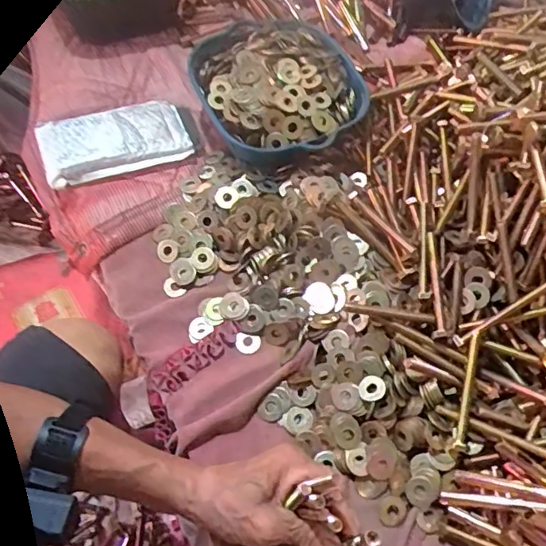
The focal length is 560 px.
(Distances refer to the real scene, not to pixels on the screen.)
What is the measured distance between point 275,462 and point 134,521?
0.560 meters

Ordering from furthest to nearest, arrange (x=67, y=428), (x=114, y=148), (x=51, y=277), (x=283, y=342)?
(x=51, y=277), (x=114, y=148), (x=283, y=342), (x=67, y=428)

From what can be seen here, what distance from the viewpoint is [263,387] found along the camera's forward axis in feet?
1.731

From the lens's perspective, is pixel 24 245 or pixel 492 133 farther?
pixel 24 245

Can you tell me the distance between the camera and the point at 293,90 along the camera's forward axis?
611 millimetres

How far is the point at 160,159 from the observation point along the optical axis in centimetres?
62.7

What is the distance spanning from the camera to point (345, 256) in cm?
56.3

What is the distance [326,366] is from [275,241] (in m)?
0.141

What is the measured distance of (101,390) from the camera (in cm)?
51.3

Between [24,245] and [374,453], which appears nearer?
[374,453]

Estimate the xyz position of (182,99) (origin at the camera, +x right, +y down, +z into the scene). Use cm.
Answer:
(-11.1, -21.3, 68.2)

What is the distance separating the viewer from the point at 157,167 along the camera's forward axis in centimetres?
62.9

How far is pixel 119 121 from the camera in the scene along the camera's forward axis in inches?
25.05

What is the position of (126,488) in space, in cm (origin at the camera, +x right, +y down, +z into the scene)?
(-11.7, 17.2, 44.4)

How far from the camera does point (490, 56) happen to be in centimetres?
64.7

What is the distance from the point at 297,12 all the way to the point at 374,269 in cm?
40.3

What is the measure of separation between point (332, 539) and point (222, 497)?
0.296ft

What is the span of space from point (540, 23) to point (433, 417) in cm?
46.9

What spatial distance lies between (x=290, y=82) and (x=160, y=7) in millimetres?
195

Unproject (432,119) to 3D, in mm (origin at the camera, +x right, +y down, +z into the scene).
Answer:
(179, -173, 626)

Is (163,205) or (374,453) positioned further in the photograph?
(163,205)

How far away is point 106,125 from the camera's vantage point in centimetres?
62.2

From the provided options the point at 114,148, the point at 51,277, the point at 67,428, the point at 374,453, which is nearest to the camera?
the point at 67,428
